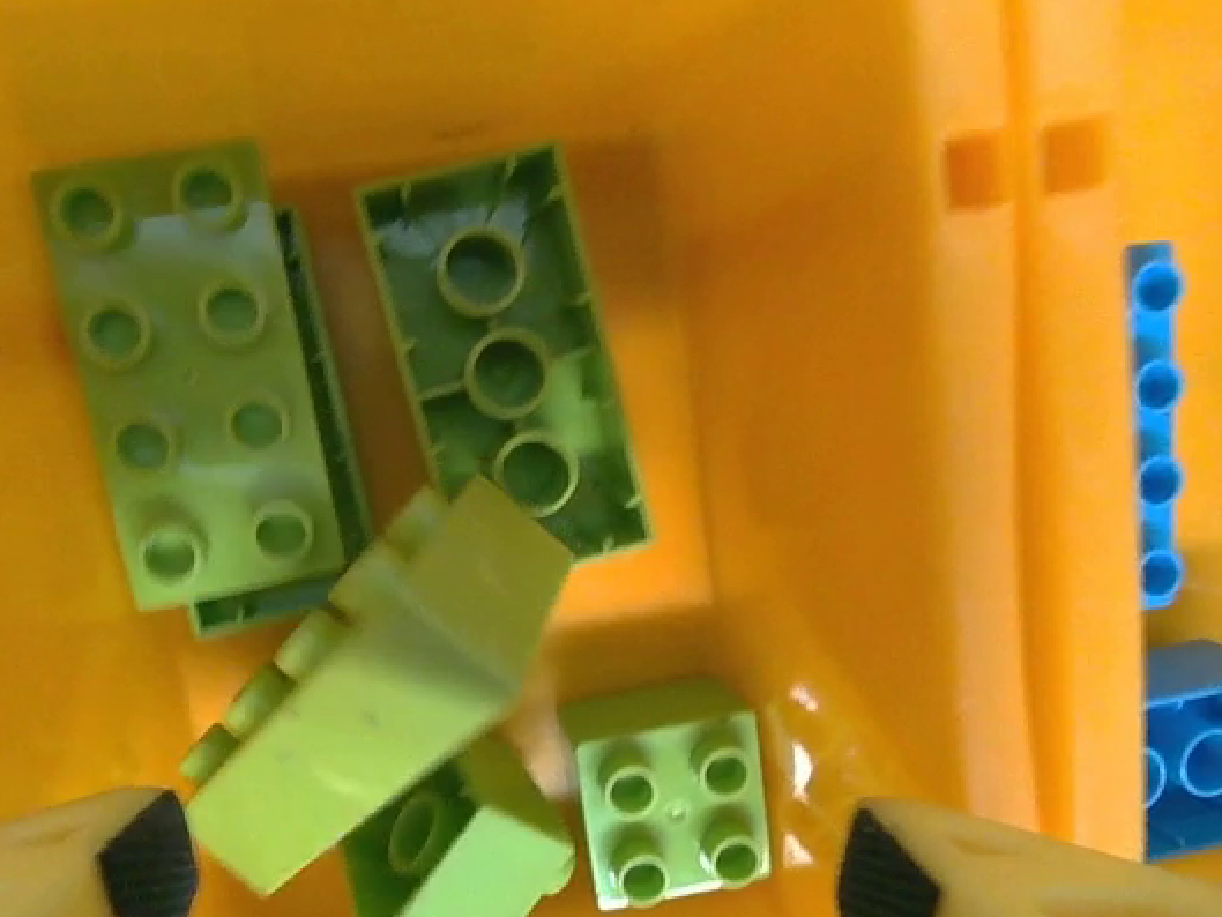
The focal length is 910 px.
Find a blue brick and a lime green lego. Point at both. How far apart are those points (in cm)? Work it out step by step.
Blue brick: at (1202, 719), depth ≈ 16.2 cm
Lime green lego: at (472, 245), depth ≈ 13.5 cm
Offset in the image plane ≈ 15.2 cm
Depth offset = 16.2 - 13.5 = 2.7 cm
Distance = sqrt(offset in the image plane^2 + depth offset^2) = sqrt(15.2^2 + 2.7^2) = 15.4 cm
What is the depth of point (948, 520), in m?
0.09
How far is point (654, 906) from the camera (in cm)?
16.6
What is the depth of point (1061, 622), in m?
0.09
